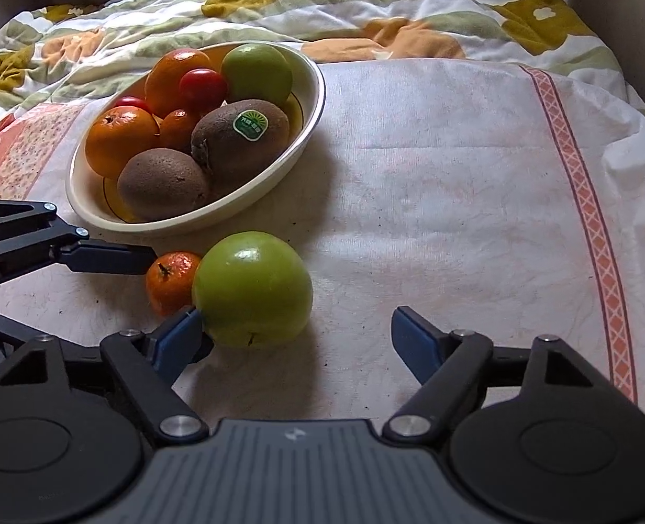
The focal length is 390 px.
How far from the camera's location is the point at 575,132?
22.3 centimetres

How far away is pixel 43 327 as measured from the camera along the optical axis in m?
0.212

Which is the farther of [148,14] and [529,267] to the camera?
[148,14]

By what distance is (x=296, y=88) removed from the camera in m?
0.260

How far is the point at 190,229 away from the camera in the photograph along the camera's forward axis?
0.210m

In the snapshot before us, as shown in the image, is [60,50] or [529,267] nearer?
[529,267]

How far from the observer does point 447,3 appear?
23.49 inches

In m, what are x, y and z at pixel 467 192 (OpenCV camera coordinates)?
(0.086, -0.039, 0.217)

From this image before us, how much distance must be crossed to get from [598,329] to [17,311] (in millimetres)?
369

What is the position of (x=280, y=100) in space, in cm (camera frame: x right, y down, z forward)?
(-2.8, -11.0, 25.1)

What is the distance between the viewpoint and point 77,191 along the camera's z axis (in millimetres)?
228

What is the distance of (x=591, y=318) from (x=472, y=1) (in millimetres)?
703

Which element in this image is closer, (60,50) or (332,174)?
(332,174)

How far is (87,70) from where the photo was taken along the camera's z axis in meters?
0.755

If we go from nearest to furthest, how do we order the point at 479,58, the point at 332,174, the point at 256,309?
the point at 256,309 < the point at 332,174 < the point at 479,58

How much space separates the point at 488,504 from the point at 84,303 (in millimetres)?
247

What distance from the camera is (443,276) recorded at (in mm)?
194

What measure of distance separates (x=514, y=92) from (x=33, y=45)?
1.303m

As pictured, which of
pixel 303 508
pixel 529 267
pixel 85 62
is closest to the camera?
pixel 303 508

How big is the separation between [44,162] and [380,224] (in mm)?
334

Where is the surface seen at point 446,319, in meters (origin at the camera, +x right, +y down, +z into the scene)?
(0.060, 0.029, 0.182)

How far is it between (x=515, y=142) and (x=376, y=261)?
0.426 feet

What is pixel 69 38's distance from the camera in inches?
33.60
